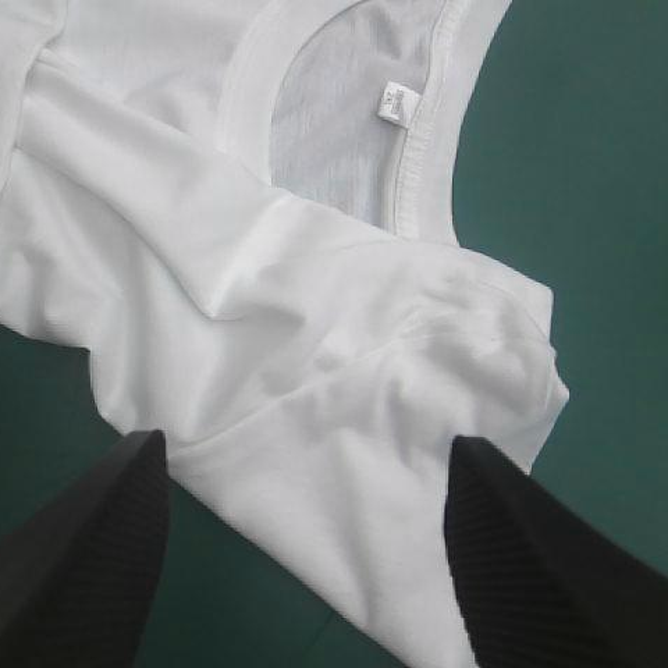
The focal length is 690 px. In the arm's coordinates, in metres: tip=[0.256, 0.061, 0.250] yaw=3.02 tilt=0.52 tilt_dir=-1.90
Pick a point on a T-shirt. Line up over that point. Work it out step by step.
T-shirt: at (167, 187)
Where the gripper would land: (253, 433)
Offset right in the picture ~ -0.041 m
Offset up in the picture ~ 0.102 m
Picture right, in the arm's axes = (cos(yaw), sin(yaw)) = (cos(3.02), sin(3.02)) = (-0.993, 0.121)
Picture up, in the arm's axes = (-sin(yaw), cos(yaw)) = (-0.121, -0.993)
Move = offset right * picture right + offset up * picture up = -0.041 * (-0.993, 0.121) + 0.102 * (-0.121, -0.993) = (0.028, -0.106) m
Goal = tip + move = (0.256, 0.061) + (0.028, -0.106) = (0.284, -0.045) m
Distance to move = sqrt(0.028**2 + (-0.106)**2) = 0.110 m
Lined up before moving (within 0.02 m)? 0.110 >= 0.02, so no
